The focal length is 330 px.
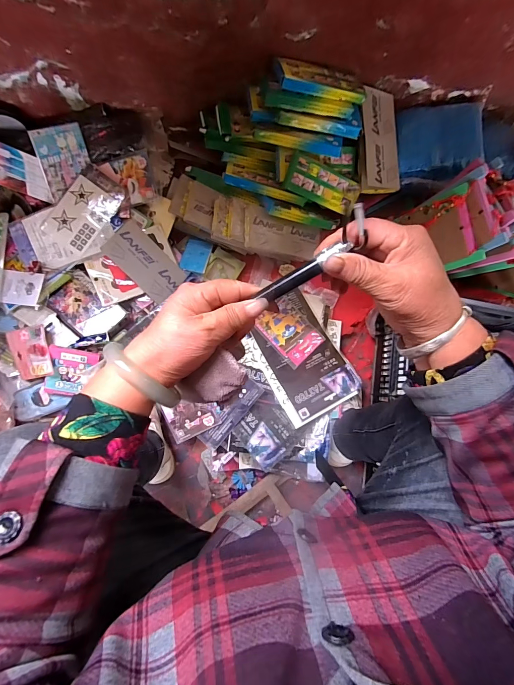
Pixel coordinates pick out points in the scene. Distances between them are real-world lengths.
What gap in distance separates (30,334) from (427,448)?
2.313 ft

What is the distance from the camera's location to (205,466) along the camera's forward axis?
28.52 inches

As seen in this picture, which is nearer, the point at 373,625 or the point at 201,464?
the point at 373,625

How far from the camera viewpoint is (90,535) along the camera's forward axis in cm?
23.3

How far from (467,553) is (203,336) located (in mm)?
260

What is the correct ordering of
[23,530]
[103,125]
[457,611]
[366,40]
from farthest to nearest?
1. [103,125]
2. [366,40]
3. [23,530]
4. [457,611]

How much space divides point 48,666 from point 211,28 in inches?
32.10

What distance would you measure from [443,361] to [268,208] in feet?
1.794

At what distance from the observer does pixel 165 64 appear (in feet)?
2.070

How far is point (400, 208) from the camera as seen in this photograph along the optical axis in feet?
2.969

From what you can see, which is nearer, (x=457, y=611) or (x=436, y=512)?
(x=457, y=611)

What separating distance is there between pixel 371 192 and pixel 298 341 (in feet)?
1.235

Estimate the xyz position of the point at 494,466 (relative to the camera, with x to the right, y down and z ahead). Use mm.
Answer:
(193, 101, 270)

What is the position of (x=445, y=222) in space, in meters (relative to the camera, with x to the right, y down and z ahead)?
(0.396, -0.252, 0.695)

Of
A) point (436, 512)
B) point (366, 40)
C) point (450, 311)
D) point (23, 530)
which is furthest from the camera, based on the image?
point (366, 40)

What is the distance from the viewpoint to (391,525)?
0.885 ft

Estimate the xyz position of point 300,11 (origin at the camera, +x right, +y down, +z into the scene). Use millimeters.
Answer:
(72, -550, 548)

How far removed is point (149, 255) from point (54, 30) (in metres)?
0.373

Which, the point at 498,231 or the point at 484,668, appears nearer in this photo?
the point at 484,668

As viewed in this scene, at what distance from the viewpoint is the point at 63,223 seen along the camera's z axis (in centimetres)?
68.1

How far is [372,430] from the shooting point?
54.5 cm

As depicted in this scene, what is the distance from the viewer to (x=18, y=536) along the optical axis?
0.207 m

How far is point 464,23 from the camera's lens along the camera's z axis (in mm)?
610
